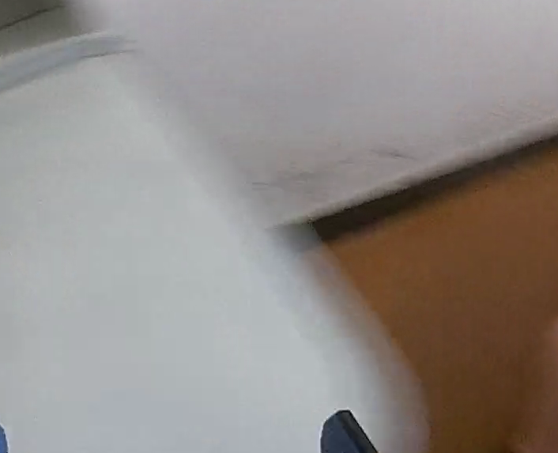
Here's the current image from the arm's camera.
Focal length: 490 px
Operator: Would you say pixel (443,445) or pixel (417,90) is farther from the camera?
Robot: pixel (417,90)
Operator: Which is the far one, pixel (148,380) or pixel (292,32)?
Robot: pixel (292,32)
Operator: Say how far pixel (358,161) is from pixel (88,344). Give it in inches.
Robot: 34.6
